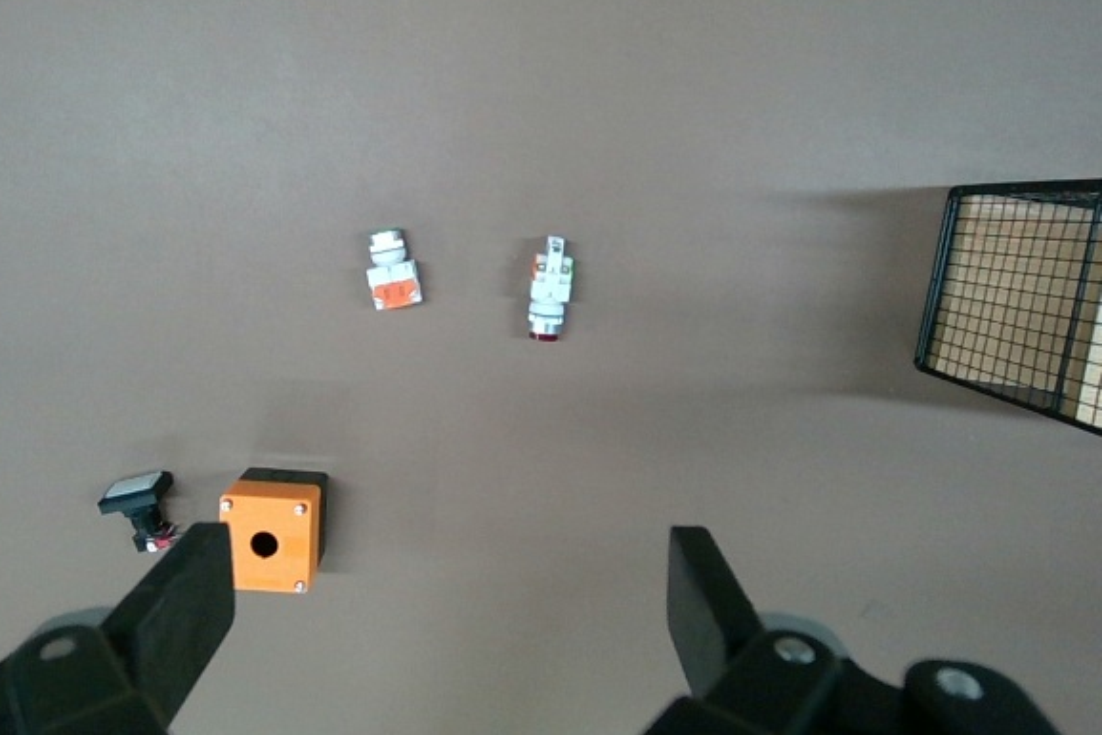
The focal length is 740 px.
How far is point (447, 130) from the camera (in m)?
0.603
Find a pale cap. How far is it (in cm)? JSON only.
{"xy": [138, 497], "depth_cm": 60.5}
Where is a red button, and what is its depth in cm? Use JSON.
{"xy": [549, 289], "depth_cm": 58.1}
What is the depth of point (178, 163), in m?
0.601
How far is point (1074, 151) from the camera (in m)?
0.612
